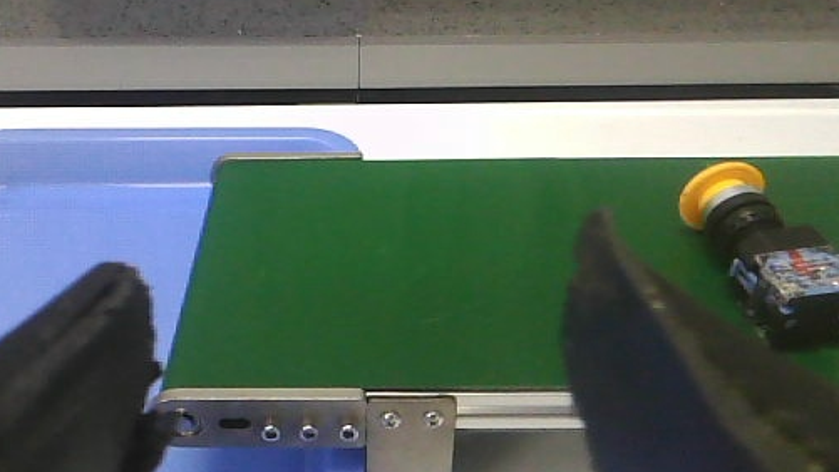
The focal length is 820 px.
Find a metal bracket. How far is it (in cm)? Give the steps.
Location: (409, 427)
Opposite edges: (367, 453), (452, 453)
Size in the image = 452 - 367 = 85 px
True size ≈ 3.3 cm
Depth = focal length * true size / size in the image = 820 * 3.3 / 85 = 31.8 cm
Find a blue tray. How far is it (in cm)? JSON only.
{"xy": [14, 210], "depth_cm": 50.8}
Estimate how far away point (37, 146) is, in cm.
51.6
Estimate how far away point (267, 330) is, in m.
0.336
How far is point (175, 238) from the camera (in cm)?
48.3
